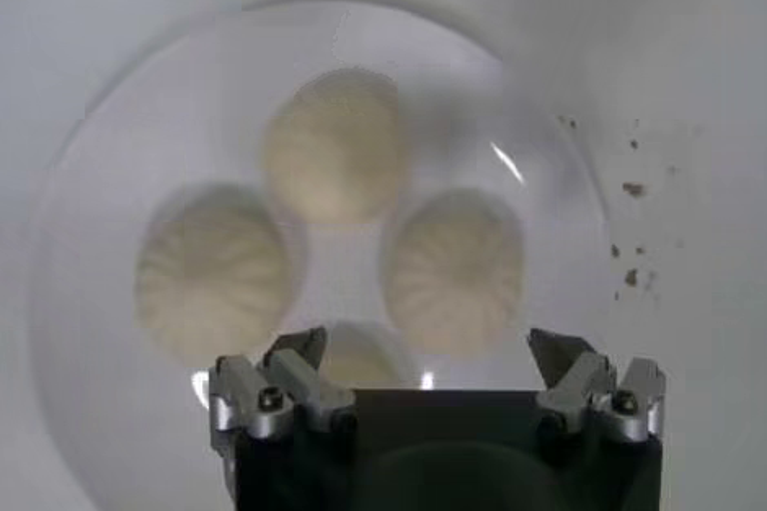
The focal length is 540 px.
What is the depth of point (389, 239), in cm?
30.7
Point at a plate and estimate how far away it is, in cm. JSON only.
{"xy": [123, 141], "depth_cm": 27.6}
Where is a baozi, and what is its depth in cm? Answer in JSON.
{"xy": [335, 147], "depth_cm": 30.3}
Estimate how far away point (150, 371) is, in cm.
28.4
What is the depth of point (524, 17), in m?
0.330
